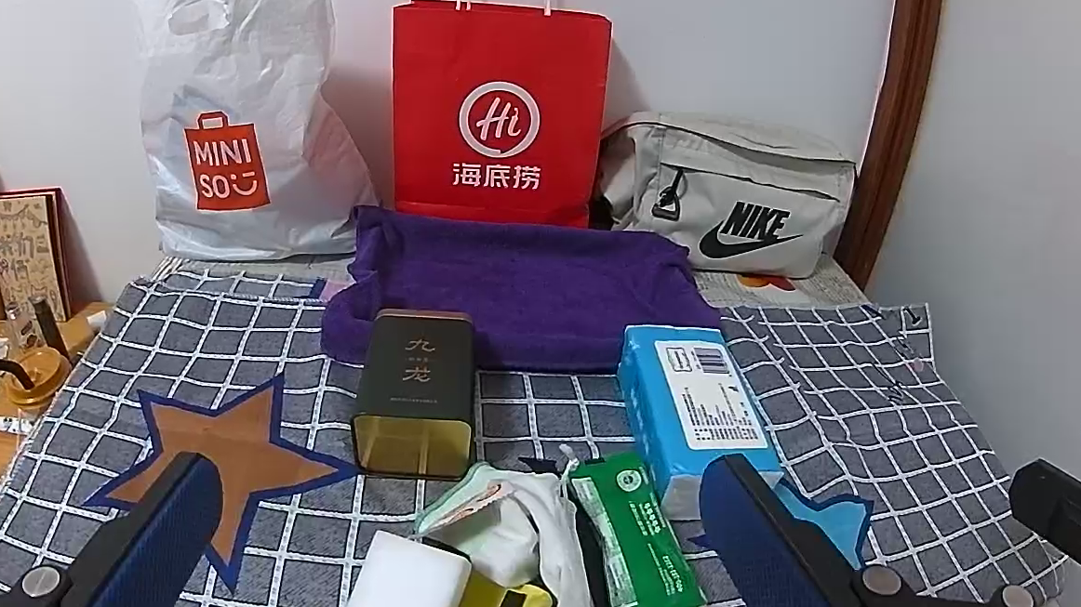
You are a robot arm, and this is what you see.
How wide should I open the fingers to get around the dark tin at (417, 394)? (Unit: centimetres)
Approximately 7.8 cm
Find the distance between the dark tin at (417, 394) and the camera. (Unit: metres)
Approximately 0.371 m
